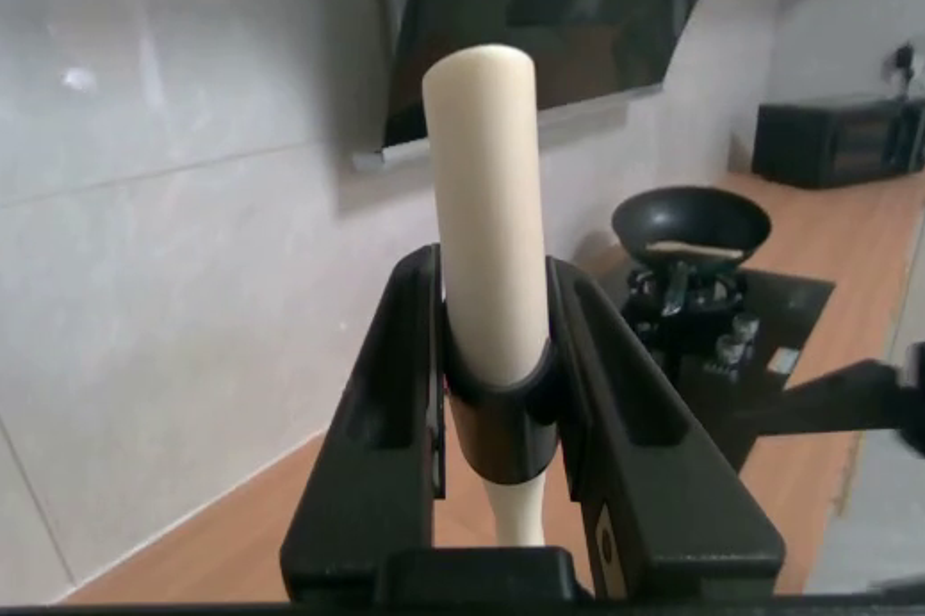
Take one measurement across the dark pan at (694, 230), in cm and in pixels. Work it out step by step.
Physical size ≈ 26.8 cm
Endpoints: (615, 230), (770, 230)
Size in pixels = 770 - 615 = 155 px
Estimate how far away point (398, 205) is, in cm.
85.9
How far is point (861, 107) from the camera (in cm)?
152.7
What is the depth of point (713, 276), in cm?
100.3
